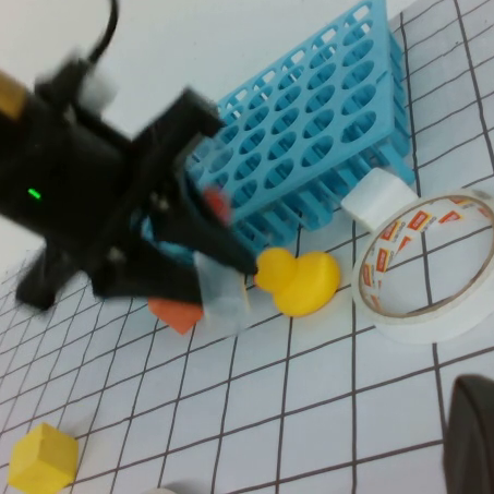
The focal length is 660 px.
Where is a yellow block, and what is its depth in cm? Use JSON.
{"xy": [43, 457], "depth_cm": 46.2}
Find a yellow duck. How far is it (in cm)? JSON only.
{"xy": [300, 279], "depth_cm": 40.7}
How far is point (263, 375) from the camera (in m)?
0.409
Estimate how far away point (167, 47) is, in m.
0.645
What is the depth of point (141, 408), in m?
0.475
